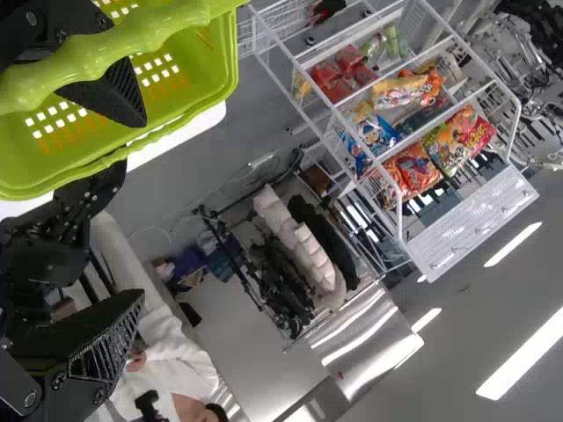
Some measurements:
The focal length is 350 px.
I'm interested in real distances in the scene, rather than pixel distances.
<question>The spot at (x=526, y=352) and the spot at (x=231, y=149): distance? A rough figure will do.</question>
<answer>3.0 metres</answer>
<question>The spot at (x=377, y=132) and the spot at (x=420, y=180): distance? A rough figure will do.</question>
<answer>0.3 metres</answer>
<question>The spot at (x=315, y=363) and the spot at (x=384, y=136): distance? A rough figure will do.</question>
<answer>3.7 metres</answer>
<question>Can you tell if the spot at (x=384, y=136) is more than 3.2 metres away from the camera?</question>
<answer>no</answer>
<question>Estimate the distance from the camera to the spot at (x=526, y=352). A rough figure will do.</question>
<answer>2.8 metres</answer>
